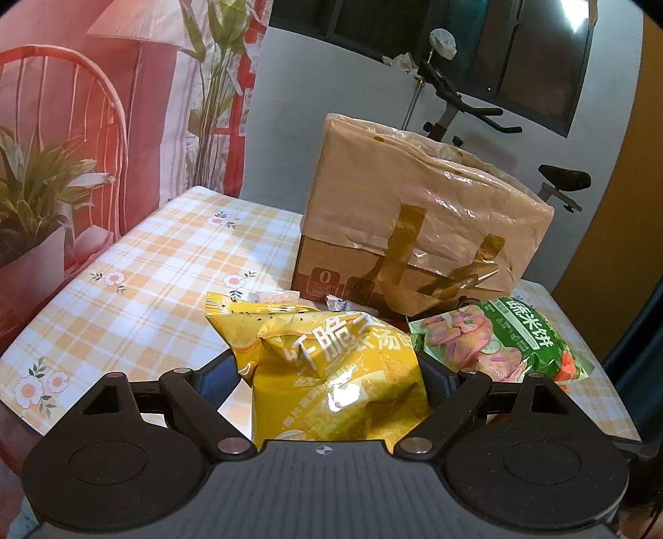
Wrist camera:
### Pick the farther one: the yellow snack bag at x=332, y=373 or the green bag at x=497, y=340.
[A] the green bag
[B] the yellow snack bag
A

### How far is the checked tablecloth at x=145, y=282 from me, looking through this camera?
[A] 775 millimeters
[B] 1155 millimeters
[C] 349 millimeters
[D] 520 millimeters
C

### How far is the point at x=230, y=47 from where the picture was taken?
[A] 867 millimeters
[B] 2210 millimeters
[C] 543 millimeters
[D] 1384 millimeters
C

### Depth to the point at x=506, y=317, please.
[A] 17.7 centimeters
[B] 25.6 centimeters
B

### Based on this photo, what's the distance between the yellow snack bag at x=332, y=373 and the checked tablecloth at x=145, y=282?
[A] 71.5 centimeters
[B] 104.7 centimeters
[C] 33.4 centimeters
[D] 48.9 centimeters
C

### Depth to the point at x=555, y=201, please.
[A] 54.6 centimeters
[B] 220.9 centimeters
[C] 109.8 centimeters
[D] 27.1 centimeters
C

